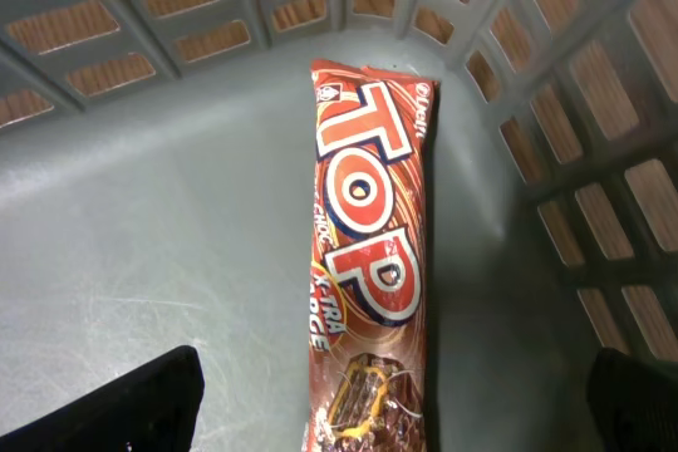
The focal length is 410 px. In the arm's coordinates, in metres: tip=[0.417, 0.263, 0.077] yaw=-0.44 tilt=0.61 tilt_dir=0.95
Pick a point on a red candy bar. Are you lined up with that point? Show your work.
Red candy bar: at (373, 102)
Where the gripper would land if lowered straight down: (371, 339)
Offset right in the image ≈ -0.001 m
Offset up in the image ≈ 0.090 m
Image right, in the arm's axes = (cos(yaw), sin(yaw)) = (cos(-0.44), sin(-0.44)) = (0.905, -0.426)
Image up, in the arm's axes = (-sin(yaw), cos(yaw)) = (0.426, 0.905)
Move = offset right × image right + offset up × image up = -0.001 × (0.905, -0.426) + 0.090 × (0.426, 0.905) = (0.037, 0.082) m
New position = tip + move = (0.417, 0.263) + (0.037, 0.082) = (0.454, 0.345) m
Distance to move = √(0.037² + 0.082²) = 0.090 m
Lined up (within 0.02 m)? 0.090 ≥ 0.02, so no
